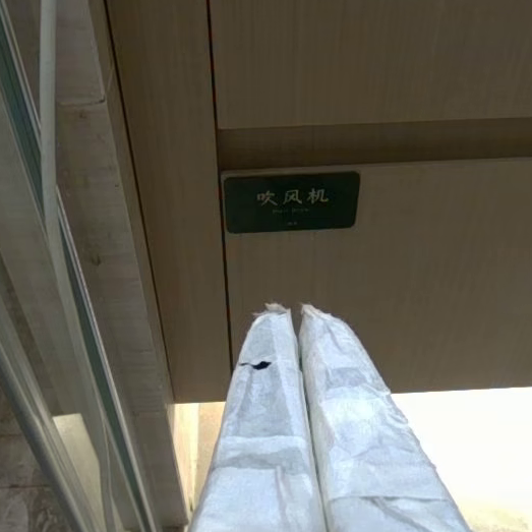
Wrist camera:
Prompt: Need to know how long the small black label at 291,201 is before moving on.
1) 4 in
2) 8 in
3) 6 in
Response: 1) 4 in

